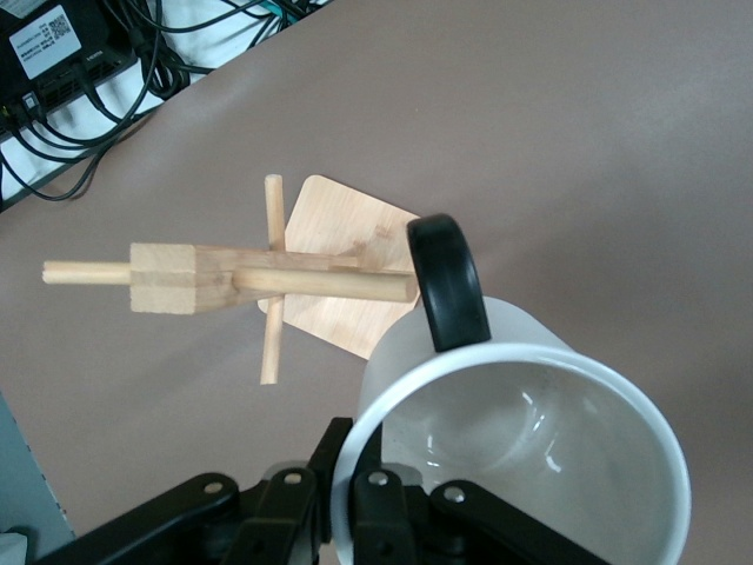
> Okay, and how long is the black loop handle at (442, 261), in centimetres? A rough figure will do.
4 centimetres
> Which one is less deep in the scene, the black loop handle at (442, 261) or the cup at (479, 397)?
The black loop handle
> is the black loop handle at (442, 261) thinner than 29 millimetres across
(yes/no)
Yes
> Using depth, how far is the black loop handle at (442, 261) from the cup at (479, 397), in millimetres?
102 millimetres
